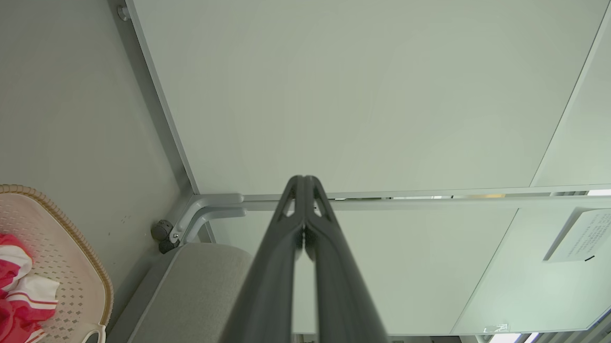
The wall panels at x=353, y=93 lies at roughly 69.7 centimeters from the camera.
The surface at x=270, y=131 lies at roughly 76.7 centimeters from the camera.
The surface at x=447, y=330 lies at roughly 135.1 centimeters from the camera.
